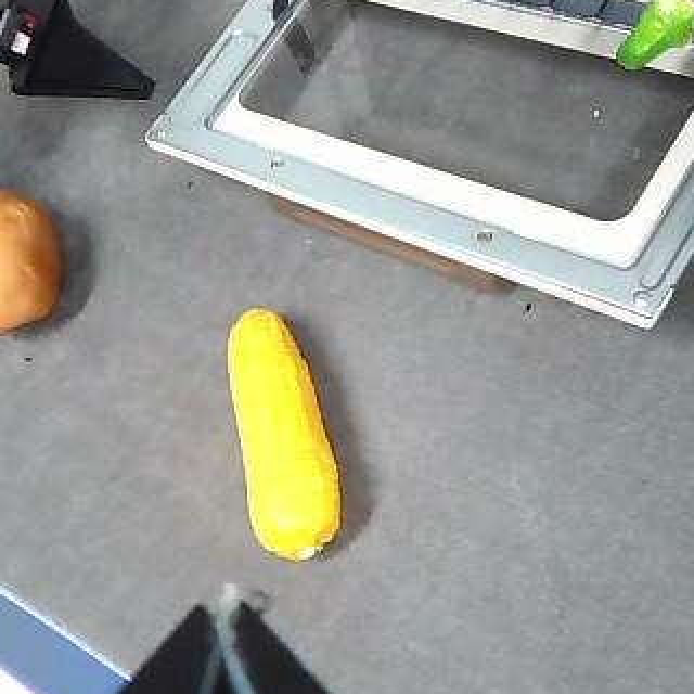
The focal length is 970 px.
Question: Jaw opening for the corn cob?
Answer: 3.9 cm

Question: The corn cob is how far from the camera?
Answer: 45.4 cm

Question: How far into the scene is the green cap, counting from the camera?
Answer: 40.9 cm

